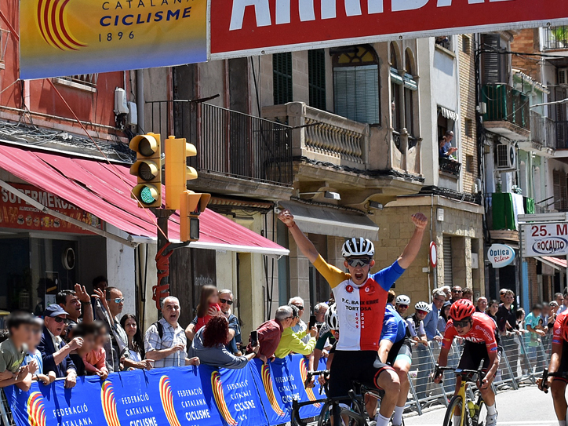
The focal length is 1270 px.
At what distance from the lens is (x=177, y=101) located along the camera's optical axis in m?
21.9

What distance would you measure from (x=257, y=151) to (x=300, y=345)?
8.70 metres

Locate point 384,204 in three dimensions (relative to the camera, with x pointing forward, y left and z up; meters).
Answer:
(32.71, -2.59, 0.22)

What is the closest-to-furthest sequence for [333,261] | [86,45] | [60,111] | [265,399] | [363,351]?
[363,351]
[86,45]
[265,399]
[60,111]
[333,261]

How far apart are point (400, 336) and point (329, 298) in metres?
18.9

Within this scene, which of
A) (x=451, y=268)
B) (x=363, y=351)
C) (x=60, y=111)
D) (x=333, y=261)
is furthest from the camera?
(x=451, y=268)

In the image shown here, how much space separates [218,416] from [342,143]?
1440 centimetres

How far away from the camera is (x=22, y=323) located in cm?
920

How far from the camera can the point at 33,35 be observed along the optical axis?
1249 cm

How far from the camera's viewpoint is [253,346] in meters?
16.5

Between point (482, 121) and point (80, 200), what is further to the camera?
point (482, 121)

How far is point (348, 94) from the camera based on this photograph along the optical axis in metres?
29.8

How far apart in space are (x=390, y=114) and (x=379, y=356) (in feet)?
67.7

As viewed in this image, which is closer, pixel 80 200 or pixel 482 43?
pixel 80 200

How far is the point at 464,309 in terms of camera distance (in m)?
12.6

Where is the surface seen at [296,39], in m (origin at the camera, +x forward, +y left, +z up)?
(11.86, -0.12, 1.61)

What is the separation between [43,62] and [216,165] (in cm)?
1045

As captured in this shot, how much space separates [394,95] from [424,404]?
12.6 m

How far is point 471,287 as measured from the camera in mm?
38451

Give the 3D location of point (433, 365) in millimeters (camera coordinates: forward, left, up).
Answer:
(21355, -2514, -2573)

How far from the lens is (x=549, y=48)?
4894 centimetres

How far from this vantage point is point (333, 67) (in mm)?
29895

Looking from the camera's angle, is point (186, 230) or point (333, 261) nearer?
point (186, 230)
